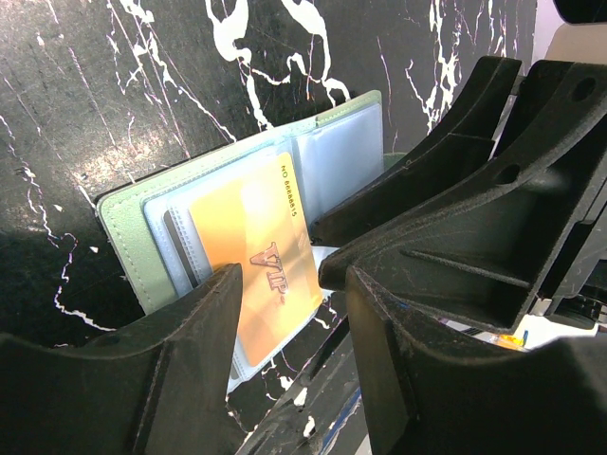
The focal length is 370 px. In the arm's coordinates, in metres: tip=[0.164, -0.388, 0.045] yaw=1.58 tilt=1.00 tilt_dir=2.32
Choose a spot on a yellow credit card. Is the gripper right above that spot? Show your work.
Yellow credit card: at (249, 222)
Going straight down, the gripper lands at: (258, 264)
Error right in the image ≈ -0.004 m
Error up in the image ≈ 0.019 m
Image right, in the arm's axes = (cos(yaw), sin(yaw)) = (cos(1.58), sin(1.58)) = (-0.009, 1.000)
Image up, in the arm's axes = (-sin(yaw), cos(yaw)) = (-1.000, -0.009)
Move = error right × image right + error up × image up = -0.004 × (-0.009, 1.000) + 0.019 × (-1.000, -0.009) = (-0.019, -0.004) m
New position = tip + move = (0.164, -0.388) + (-0.019, -0.004) = (0.145, -0.392) m
Distance to move = √((-0.019)² + (-0.004)²) = 0.019 m
Lined up (within 0.02 m)? 0.019 < 0.02, so yes
